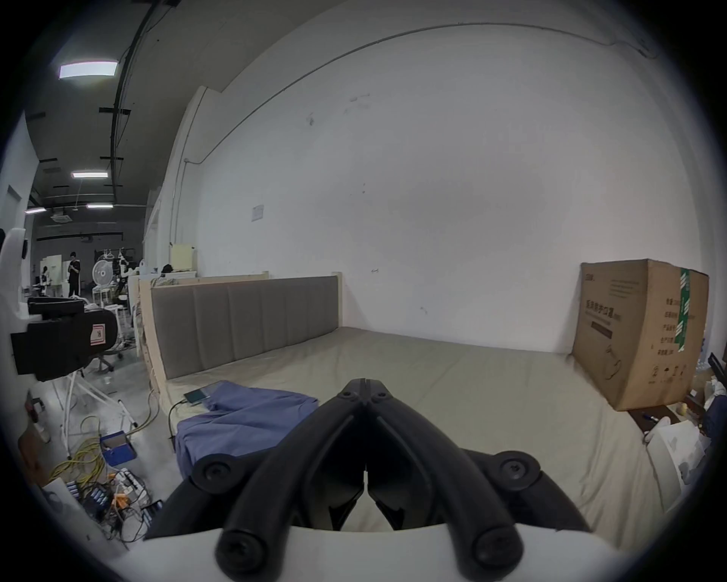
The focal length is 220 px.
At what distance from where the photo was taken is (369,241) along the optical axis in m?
1.401

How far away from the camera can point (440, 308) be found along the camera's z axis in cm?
119.8

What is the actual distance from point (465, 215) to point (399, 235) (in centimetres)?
42.1

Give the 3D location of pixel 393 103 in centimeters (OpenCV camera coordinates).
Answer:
(22.3, -139.4, 119.3)

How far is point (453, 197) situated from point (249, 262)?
207.1 centimetres

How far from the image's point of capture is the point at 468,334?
1.119 metres

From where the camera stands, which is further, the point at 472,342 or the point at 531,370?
the point at 472,342

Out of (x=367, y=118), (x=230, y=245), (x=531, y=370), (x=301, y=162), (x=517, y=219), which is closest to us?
(x=531, y=370)

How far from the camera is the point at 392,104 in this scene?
1.194 metres

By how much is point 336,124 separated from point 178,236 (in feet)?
12.435

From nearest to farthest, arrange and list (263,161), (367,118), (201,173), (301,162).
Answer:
(367,118) < (301,162) < (263,161) < (201,173)

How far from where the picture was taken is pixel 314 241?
1642mm

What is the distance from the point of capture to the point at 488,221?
1.016 meters

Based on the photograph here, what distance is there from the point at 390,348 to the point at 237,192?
2623mm

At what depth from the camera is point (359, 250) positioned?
1444 mm

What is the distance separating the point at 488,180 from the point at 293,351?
54.79 inches

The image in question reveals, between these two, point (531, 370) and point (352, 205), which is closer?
point (531, 370)

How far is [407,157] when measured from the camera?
47.49 inches

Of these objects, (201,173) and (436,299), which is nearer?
(436,299)

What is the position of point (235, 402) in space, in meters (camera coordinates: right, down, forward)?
(-0.375, 0.327, 0.507)

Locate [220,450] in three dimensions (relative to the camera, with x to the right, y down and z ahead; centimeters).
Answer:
(-30.4, 34.0, 31.0)

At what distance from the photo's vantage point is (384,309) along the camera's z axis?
54.44 inches

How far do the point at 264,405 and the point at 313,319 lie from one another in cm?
76.8
